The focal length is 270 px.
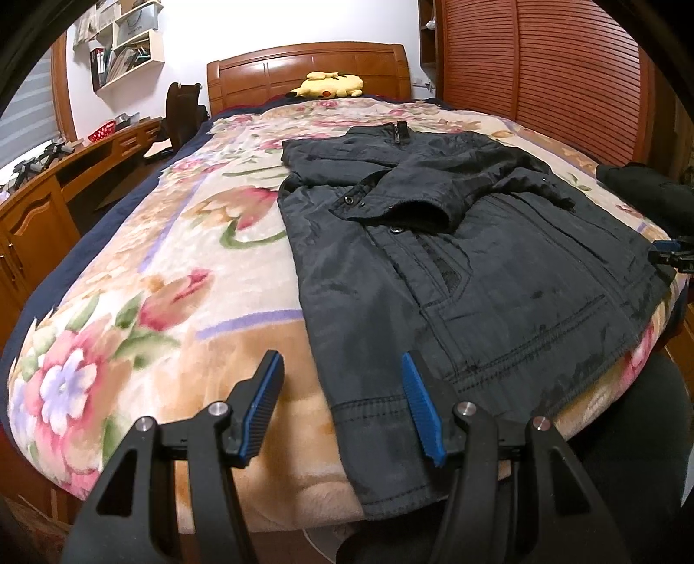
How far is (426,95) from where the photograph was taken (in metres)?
1.724

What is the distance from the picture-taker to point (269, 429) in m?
0.114

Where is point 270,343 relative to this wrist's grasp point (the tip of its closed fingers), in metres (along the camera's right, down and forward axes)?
(-0.042, -0.003, 0.018)

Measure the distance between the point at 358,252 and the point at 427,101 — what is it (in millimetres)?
1855

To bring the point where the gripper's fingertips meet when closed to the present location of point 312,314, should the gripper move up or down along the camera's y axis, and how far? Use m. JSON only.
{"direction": "up", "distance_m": 0.020}

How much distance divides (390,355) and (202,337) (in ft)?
0.404

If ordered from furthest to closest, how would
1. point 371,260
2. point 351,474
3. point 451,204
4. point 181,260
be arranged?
1. point 181,260
2. point 451,204
3. point 371,260
4. point 351,474

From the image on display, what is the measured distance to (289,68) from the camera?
4.436 ft

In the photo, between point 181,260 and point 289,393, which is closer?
point 289,393

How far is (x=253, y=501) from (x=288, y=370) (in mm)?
74

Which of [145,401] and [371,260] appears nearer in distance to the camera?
[145,401]

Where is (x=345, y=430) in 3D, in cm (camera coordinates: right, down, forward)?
(0.1, 6.2, 10.5)

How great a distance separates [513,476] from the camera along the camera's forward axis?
0.055 m

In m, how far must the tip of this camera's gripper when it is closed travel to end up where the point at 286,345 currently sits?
0.036

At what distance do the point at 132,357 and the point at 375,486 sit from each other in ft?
0.619

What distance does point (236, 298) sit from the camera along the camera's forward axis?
0.191m

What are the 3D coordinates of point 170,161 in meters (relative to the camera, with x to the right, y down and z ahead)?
(-0.629, -0.461, 0.732)

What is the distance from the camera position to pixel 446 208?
0.220m

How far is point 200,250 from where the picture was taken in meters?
0.268

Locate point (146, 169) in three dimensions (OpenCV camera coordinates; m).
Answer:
(-1.071, -0.647, 1.044)

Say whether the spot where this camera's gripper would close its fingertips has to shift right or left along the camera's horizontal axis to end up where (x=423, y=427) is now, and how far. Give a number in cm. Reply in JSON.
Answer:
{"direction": "right", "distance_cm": 2.7}

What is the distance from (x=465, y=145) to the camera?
426mm

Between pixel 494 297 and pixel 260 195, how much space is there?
1.115ft

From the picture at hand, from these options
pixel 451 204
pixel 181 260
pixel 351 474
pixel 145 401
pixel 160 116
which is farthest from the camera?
pixel 160 116

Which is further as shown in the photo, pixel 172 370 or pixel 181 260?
pixel 181 260

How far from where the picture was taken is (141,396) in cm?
12.4

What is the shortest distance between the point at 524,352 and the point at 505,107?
1.432 m
